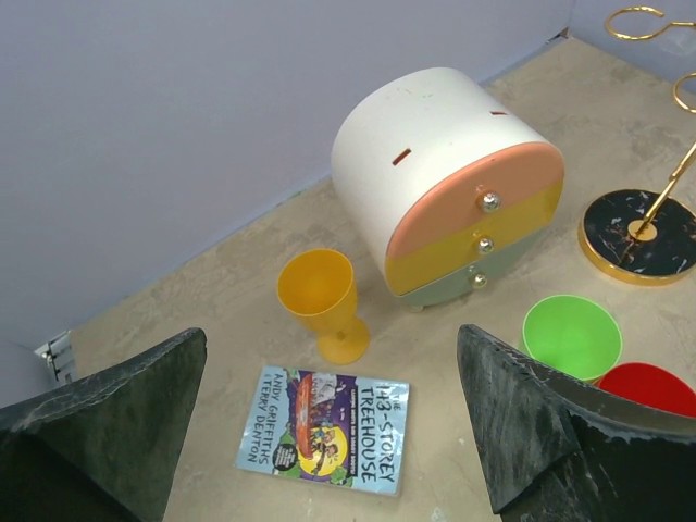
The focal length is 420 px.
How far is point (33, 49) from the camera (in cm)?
44.2
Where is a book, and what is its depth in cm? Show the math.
Position in the image: (330, 429)
Edges: (249, 414), (403, 440)
Size in pixels = sqrt((403 - 249)^2 + (440 - 414)^2) = 156 px
Real size ≈ 19.7 cm
Distance from the camera = focal length * real size / size in pixels = 420 * 19.7 / 156 = 53.0 cm
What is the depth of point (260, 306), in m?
0.647
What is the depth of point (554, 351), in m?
0.461
